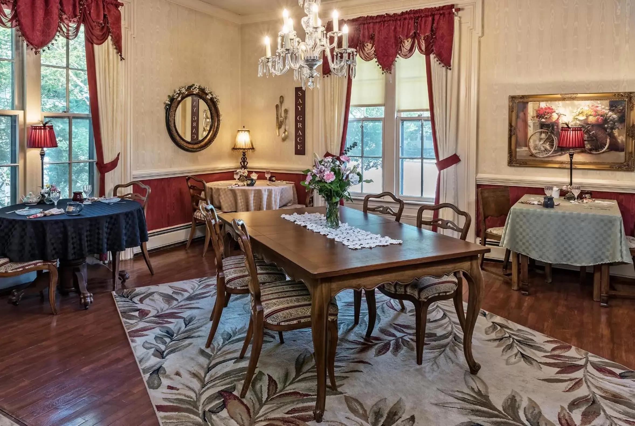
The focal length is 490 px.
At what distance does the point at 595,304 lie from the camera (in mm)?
4246

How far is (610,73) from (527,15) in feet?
3.38

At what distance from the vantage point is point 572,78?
197 inches

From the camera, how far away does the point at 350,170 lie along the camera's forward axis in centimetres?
335

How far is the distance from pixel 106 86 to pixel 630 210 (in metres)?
5.44

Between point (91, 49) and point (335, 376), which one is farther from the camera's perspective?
point (91, 49)

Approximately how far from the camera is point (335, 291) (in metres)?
2.45

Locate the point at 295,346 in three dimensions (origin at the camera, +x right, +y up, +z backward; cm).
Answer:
(-15, -90, -331)

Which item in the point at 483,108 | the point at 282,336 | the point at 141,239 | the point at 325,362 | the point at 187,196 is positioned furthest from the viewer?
the point at 187,196

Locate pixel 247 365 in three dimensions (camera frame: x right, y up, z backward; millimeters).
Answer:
(-434, -941, -3035)

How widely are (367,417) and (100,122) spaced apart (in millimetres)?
4159

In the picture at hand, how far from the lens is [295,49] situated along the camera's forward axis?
3586mm

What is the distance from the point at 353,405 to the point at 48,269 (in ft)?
8.78

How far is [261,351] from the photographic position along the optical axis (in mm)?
3143

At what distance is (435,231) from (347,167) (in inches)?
110

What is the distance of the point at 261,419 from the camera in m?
2.48

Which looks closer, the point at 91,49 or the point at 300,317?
the point at 300,317

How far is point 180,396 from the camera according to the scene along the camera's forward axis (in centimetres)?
270

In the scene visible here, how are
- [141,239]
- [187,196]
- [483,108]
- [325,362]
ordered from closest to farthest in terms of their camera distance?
[325,362] < [141,239] < [483,108] < [187,196]

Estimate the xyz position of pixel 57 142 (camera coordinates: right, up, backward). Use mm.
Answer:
(-2555, 696, -4840)

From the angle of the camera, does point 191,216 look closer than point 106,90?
No

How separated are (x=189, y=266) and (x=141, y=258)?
791 millimetres

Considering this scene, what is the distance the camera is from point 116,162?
17.5 feet
